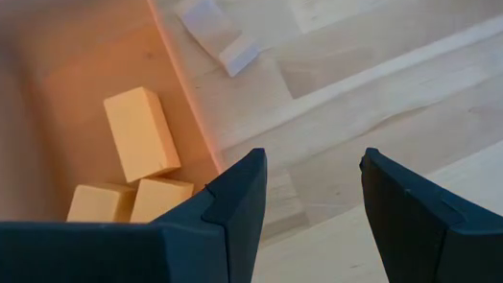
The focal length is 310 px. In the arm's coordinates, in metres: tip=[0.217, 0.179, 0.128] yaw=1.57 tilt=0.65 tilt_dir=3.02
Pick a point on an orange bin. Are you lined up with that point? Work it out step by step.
Orange bin: at (79, 43)
Going straight down, the gripper lands at: (281, 189)
Error right in the picture: about -0.168 m
Error up in the picture: about 0.116 m
Picture right, in the arm's axes = (cos(yaw), sin(yaw)) = (cos(1.57), sin(1.57)) = (0.001, 1.000)
Picture up, in the arm's axes = (-sin(yaw), cos(yaw)) = (-1.000, 0.001)
Move = error right * picture right + error up * picture up = -0.168 * (0.001, 1.000) + 0.116 * (-1.000, 0.001) = (-0.116, -0.168) m
New position = tip + move = (0.217, 0.179) + (-0.116, -0.168) = (0.101, 0.011) m
Distance to move = sqrt((-0.116)^2 + (-0.168)^2) = 0.204 m
Lined up (within 0.02 m)? 0.204 >= 0.02, so no
